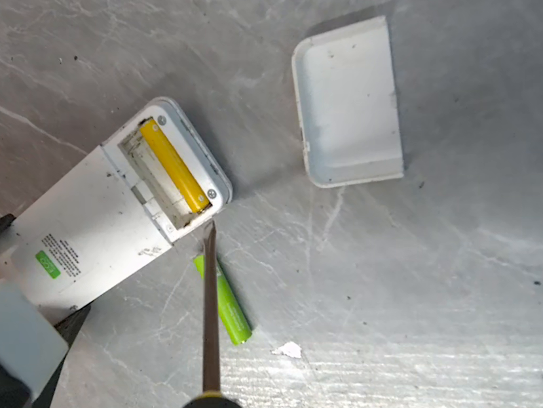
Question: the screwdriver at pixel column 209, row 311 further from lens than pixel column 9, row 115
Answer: no

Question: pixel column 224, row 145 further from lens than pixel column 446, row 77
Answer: yes

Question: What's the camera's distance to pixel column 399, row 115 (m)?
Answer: 0.182

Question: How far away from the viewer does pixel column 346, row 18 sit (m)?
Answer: 0.184

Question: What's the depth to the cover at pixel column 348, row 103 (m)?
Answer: 0.185

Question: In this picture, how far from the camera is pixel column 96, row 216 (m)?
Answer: 0.203

